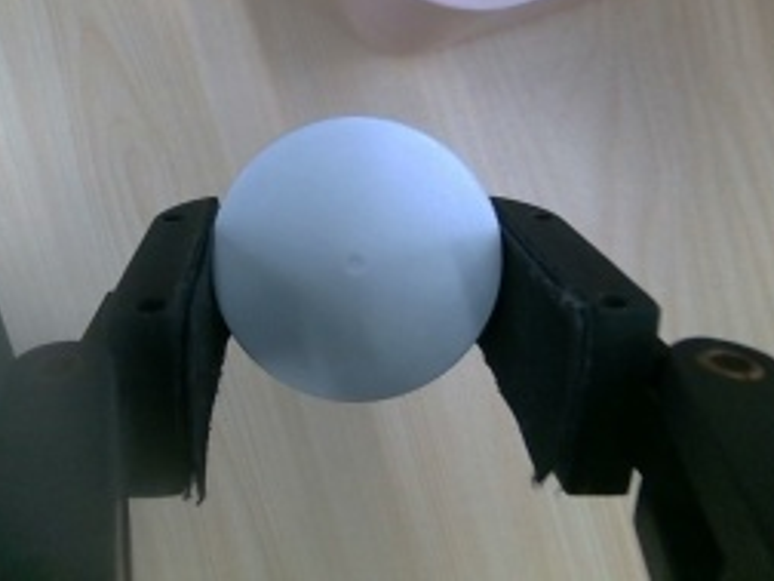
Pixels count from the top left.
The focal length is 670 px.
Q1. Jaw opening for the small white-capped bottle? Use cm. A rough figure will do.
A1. 4 centimetres

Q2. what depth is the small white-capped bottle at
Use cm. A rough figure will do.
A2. 9 centimetres

